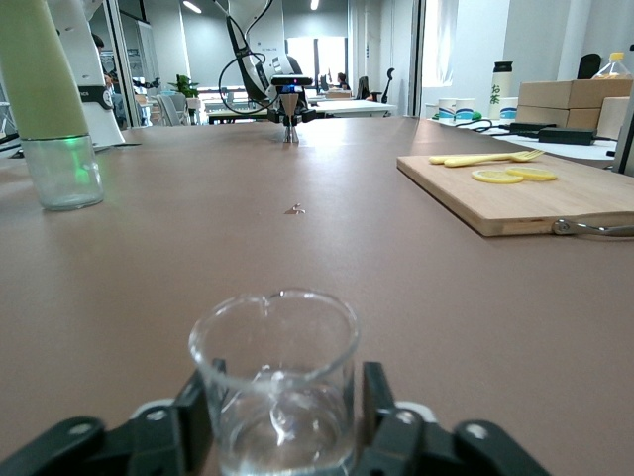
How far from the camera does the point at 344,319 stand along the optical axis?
211mm

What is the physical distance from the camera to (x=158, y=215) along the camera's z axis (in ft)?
1.40

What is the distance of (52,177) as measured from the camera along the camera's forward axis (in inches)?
17.43

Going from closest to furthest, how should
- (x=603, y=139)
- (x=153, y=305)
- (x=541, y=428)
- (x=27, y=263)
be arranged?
1. (x=541, y=428)
2. (x=153, y=305)
3. (x=27, y=263)
4. (x=603, y=139)

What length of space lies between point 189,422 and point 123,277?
0.20m

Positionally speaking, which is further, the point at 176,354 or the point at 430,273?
the point at 430,273

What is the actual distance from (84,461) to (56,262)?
0.895ft

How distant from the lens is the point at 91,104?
90.4cm

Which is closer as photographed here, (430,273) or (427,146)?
(430,273)

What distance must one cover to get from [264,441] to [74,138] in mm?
452

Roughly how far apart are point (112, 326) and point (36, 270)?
0.436ft

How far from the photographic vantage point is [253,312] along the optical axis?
205mm

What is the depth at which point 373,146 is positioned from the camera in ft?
2.81

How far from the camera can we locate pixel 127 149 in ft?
3.10

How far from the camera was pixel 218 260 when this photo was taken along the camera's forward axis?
309mm

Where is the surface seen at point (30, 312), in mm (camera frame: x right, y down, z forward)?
(-184, 47, 242)

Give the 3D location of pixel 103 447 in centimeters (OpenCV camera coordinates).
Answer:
(-5.9, 5.7, 10.4)

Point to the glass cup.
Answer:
(275,382)
